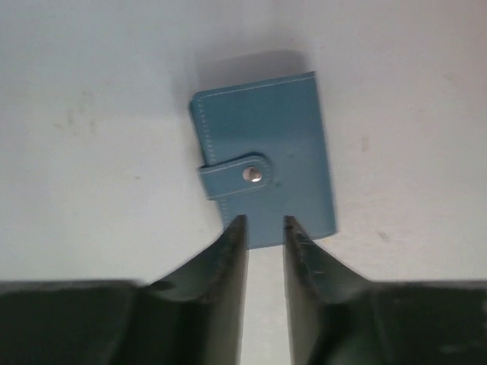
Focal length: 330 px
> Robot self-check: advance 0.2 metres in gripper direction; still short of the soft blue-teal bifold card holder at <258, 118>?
No.
